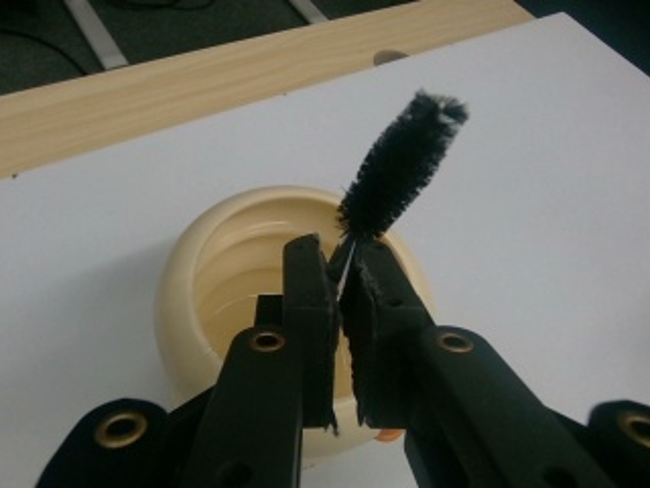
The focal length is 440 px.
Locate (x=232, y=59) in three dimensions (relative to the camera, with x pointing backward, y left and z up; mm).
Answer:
(-392, 84, 166)

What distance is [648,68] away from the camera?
564 millimetres

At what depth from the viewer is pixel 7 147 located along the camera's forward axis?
288 millimetres

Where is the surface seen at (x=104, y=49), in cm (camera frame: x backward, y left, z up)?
(-124.4, 64.8, 57.0)

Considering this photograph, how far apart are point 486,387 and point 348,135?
300 mm

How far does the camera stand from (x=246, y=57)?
0.397 meters

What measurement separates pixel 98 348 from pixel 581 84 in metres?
0.497

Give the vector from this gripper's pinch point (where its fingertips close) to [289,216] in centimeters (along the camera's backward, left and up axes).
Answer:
(-7.5, 1.7, 1.9)

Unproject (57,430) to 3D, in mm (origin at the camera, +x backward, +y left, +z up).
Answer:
(-195, 124, -86)

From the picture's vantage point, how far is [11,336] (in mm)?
210

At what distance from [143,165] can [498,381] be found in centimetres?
27.0

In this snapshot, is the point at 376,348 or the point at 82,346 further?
the point at 82,346

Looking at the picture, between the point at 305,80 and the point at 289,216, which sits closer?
the point at 289,216

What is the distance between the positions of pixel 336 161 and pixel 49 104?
219 mm

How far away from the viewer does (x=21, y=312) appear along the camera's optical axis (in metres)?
0.217

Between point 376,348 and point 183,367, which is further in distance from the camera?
point 183,367

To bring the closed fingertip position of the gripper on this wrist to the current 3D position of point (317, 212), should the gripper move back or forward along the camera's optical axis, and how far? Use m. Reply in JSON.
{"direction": "forward", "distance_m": 0.072}

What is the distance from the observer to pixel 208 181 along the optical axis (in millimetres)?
289

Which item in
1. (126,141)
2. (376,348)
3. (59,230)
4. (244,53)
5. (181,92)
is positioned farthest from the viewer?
(244,53)

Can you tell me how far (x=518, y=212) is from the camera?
0.343m

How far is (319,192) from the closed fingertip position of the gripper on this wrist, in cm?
7.2

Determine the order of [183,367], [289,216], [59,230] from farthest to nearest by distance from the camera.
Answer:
[59,230]
[289,216]
[183,367]

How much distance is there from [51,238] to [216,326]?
109 millimetres

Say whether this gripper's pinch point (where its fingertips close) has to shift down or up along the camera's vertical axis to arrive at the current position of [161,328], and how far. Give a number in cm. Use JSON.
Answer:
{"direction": "down", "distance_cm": 2.0}

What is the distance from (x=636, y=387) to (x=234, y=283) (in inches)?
10.11

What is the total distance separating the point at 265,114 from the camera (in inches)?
13.15

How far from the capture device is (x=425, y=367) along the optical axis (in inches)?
2.74
